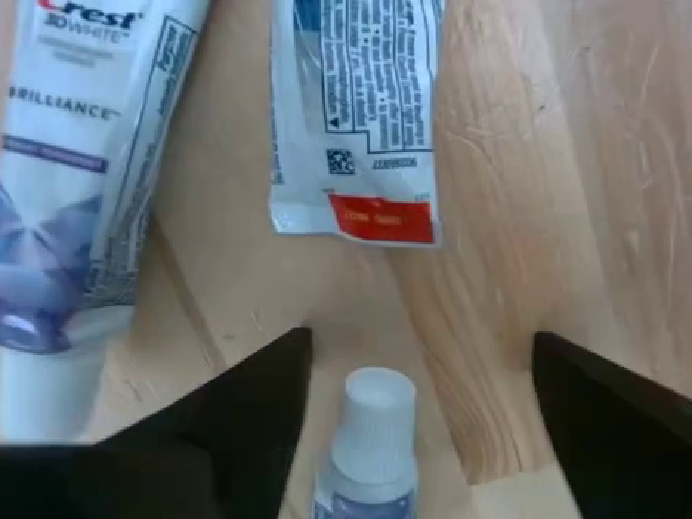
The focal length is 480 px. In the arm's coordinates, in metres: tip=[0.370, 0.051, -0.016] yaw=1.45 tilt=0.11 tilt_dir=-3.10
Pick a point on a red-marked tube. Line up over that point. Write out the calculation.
Red-marked tube: pixel (352, 120)
Spot straight below the gripper: (422, 347)
Offset right in the picture ≈ -0.014 m
Offset up in the picture ≈ 0.050 m
Picture right, in the arm's axes = (cos(yaw), sin(yaw)) = (cos(1.45), sin(1.45)) = (0.121, 0.993)
Picture up, in the arm's axes = (-sin(yaw), cos(yaw)) = (-0.993, 0.121)
Move = offset right · picture right + offset up · picture up = -0.014 · (0.121, 0.993) + 0.050 · (-0.993, 0.121) = (-0.051, -0.008) m
Target = tip + move = (0.370, 0.051) + (-0.051, -0.008) = (0.319, 0.043) m
Length of the move = √((-0.051)² + (-0.008)²) = 0.052 m
Lined up before moving (within 0.02 m)? 0.052 ≥ 0.02, so no
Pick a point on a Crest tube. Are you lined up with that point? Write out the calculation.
Crest tube: pixel (89, 176)
Spot straight below the gripper: (422, 347)
Offset right in the picture ≈ -0.058 m
Offset up in the picture ≈ 0.040 m
Picture right, in the arm's axes = (cos(yaw), sin(yaw)) = (cos(1.45), sin(1.45)) = (0.121, 0.993)
Picture up, in the arm's axes = (-sin(yaw), cos(yaw)) = (-0.993, 0.121)
Move = offset right · picture right + offset up · picture up = -0.058 · (0.121, 0.993) + 0.040 · (-0.993, 0.121) = (-0.047, -0.053) m
Target = tip + move = (0.370, 0.051) + (-0.047, -0.053) = (0.323, -0.002) m
Length of the move = √((-0.047)² + (-0.053)²) = 0.071 m
Lined up (within 0.02 m)? 0.071 ≥ 0.02, so no
